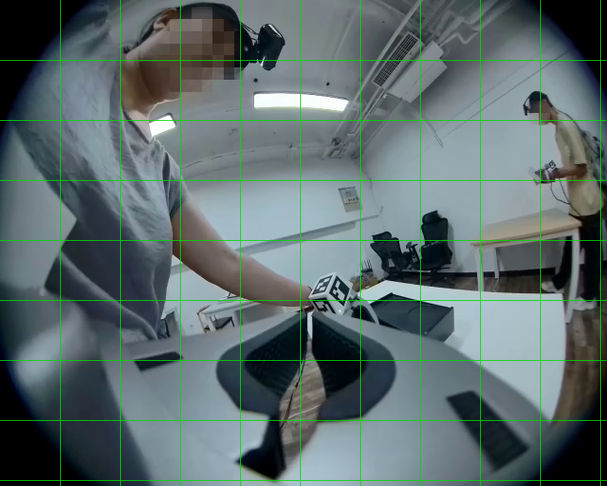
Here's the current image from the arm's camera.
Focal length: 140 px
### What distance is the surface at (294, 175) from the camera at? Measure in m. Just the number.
2.62

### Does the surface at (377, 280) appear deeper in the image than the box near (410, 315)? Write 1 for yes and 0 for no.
1

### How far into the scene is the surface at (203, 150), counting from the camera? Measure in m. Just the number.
1.87

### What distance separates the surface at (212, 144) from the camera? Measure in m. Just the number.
1.86

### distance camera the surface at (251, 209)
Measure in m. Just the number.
2.37

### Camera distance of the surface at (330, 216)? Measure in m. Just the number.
2.70

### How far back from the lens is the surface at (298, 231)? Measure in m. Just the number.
2.53

